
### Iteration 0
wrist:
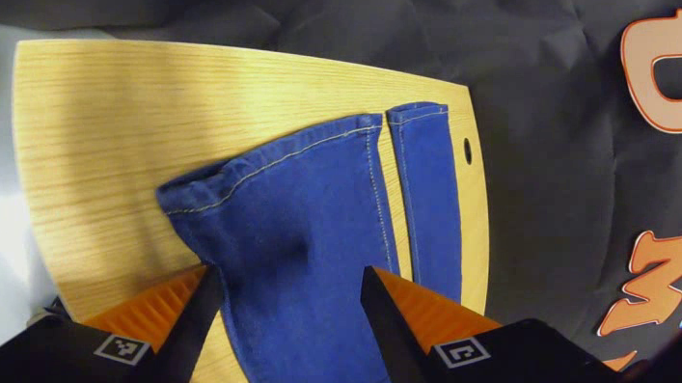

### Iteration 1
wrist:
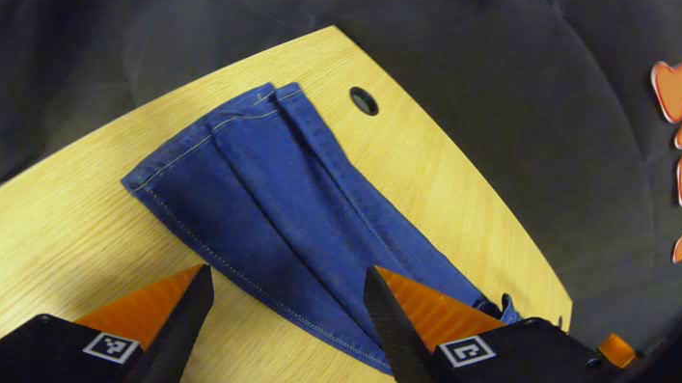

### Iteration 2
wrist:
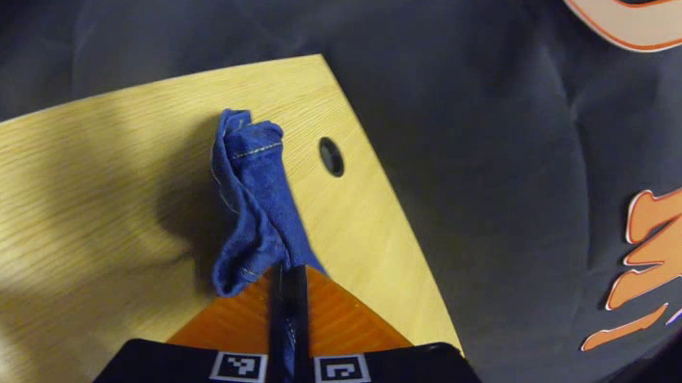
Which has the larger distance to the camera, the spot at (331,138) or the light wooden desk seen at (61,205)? The spot at (331,138).
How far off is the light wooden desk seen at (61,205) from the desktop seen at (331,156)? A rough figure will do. 35 cm.
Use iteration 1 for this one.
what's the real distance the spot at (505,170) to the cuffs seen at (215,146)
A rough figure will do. 62 cm.
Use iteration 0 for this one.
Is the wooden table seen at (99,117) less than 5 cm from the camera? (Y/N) N.
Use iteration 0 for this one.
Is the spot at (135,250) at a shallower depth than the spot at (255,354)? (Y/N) Y.
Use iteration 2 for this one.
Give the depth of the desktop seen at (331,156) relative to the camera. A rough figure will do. 44 cm.
